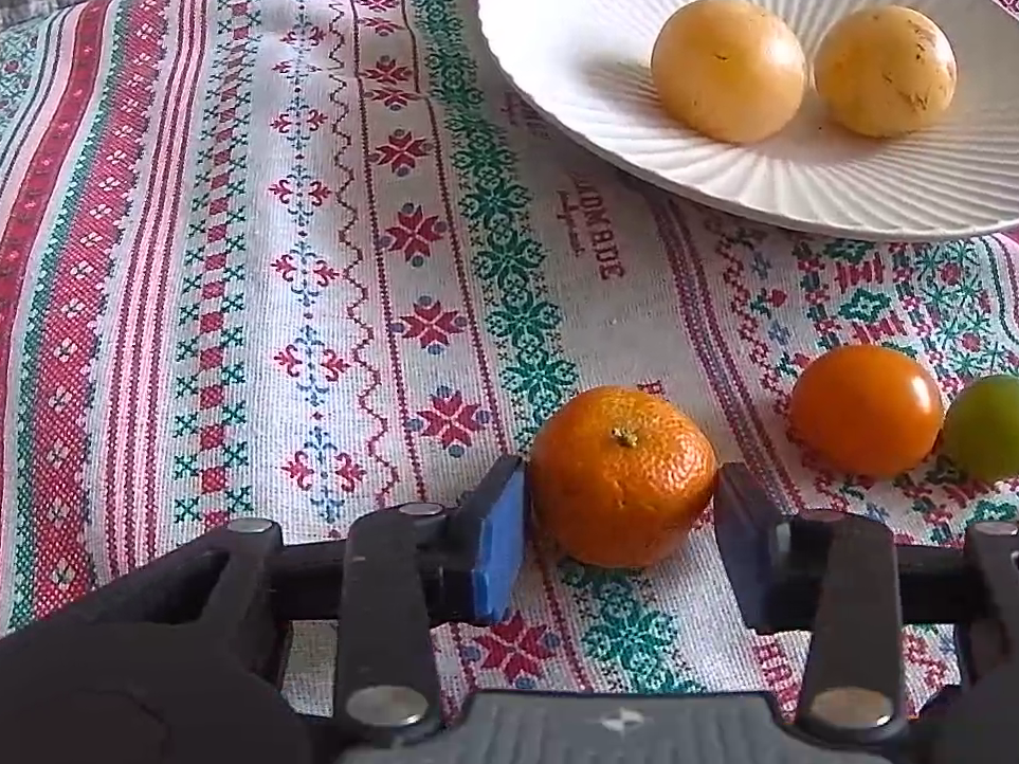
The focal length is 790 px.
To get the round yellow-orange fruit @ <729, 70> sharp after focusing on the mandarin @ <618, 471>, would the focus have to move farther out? Yes
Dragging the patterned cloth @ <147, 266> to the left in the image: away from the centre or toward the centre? Away from the centre
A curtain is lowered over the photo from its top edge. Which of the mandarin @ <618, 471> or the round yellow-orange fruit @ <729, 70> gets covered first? The round yellow-orange fruit
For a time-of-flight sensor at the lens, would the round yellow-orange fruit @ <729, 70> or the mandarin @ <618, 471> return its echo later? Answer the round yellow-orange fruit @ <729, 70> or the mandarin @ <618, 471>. The round yellow-orange fruit
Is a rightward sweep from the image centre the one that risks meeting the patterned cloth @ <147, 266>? No
